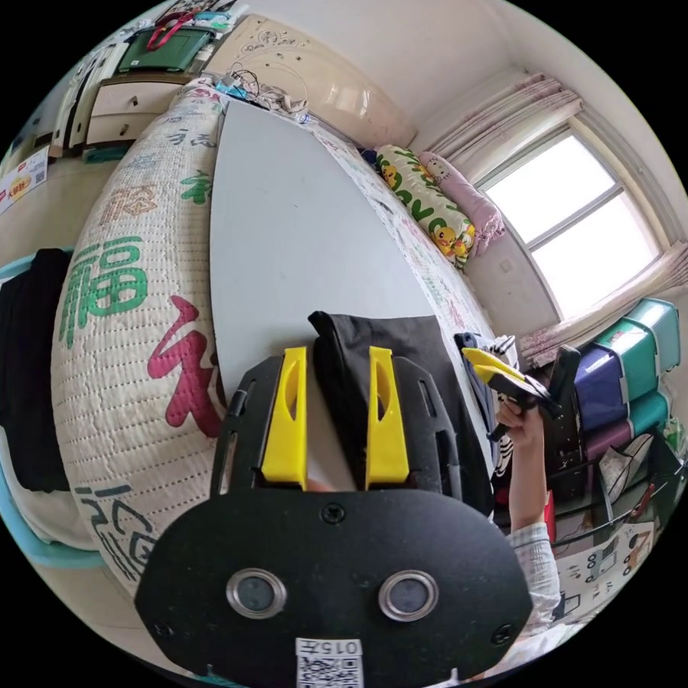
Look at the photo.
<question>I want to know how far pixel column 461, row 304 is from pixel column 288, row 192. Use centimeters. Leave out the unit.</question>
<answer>115.4</answer>
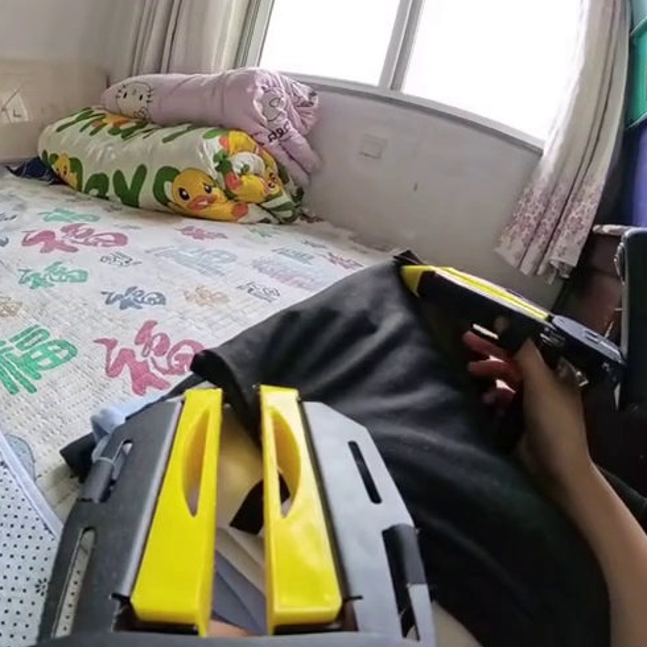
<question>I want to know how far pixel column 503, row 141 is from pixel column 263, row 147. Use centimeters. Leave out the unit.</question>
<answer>118.2</answer>
